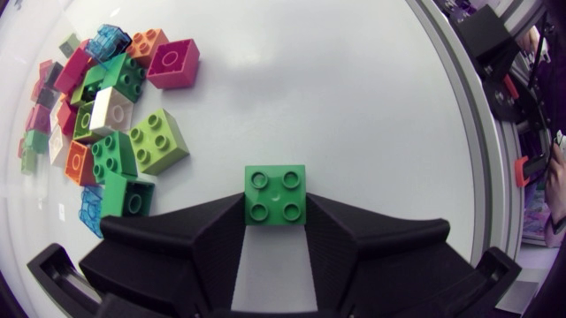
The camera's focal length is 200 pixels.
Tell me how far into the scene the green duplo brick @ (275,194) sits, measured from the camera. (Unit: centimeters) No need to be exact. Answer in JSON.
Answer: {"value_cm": 10}
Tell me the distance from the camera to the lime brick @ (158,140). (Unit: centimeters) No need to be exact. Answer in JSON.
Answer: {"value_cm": 11}
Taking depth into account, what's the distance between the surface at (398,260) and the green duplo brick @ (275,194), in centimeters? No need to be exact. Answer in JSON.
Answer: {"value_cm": 7}
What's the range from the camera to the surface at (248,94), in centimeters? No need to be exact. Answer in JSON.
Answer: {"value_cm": 14}
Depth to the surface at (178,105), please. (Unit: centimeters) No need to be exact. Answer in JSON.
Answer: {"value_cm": 13}
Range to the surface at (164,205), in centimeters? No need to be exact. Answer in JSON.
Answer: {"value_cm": 12}
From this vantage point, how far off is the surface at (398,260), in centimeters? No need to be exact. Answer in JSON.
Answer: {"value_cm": 3}
